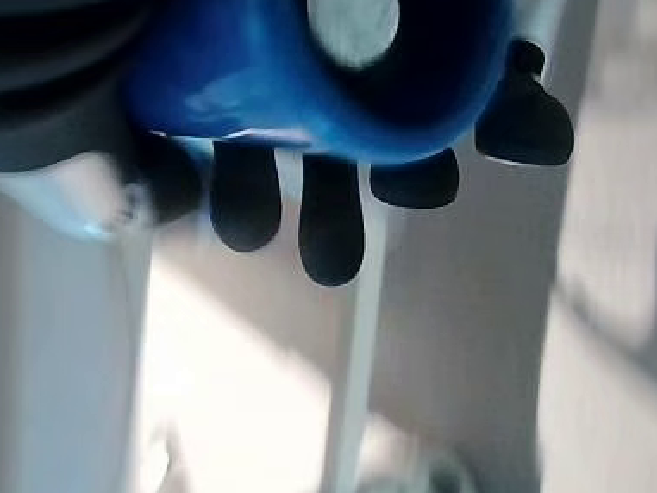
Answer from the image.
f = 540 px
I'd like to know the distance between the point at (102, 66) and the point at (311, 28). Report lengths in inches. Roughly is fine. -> 1 in
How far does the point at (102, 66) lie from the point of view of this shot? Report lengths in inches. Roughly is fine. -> 3 in
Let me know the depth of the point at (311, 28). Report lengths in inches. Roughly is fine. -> 2 in
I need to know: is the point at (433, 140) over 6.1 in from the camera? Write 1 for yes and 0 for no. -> 0
